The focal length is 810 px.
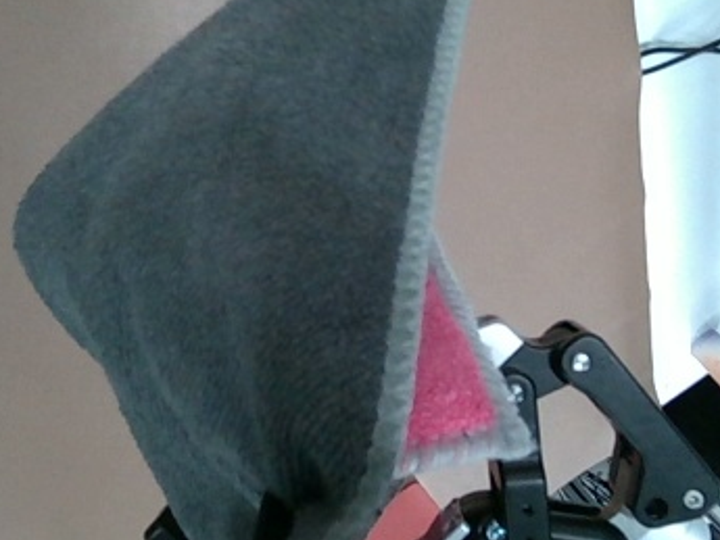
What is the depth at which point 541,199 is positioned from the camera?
888 mm

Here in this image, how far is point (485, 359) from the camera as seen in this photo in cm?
15.1

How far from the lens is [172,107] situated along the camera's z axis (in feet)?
0.530

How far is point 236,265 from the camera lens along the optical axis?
141 millimetres

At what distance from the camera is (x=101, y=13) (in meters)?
0.540

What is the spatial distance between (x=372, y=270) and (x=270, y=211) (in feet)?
0.074

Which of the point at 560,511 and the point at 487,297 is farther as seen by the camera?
the point at 487,297

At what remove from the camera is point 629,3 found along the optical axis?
0.776 metres

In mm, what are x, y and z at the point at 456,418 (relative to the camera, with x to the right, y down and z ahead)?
(17, 26, 142)

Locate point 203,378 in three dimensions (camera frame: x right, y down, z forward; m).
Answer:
(-0.028, 0.019, 0.143)

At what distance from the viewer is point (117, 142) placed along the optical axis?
169 mm

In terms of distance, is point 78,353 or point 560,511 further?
point 78,353

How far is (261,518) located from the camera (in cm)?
14.1

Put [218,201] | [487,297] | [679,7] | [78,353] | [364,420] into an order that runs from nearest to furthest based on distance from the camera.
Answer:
[364,420] → [218,201] → [78,353] → [679,7] → [487,297]

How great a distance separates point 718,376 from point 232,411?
1.329m

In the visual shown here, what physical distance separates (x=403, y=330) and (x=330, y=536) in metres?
0.037

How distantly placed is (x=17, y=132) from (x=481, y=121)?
0.417 m

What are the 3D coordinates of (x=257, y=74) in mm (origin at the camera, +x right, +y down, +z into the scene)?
(-19, -37, 151)

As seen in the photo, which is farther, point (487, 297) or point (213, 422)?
point (487, 297)

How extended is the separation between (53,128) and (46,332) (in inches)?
7.38

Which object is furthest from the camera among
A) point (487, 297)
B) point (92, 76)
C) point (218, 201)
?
point (487, 297)

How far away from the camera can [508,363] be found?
1.102 ft

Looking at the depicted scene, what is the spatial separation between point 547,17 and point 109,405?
1.775ft
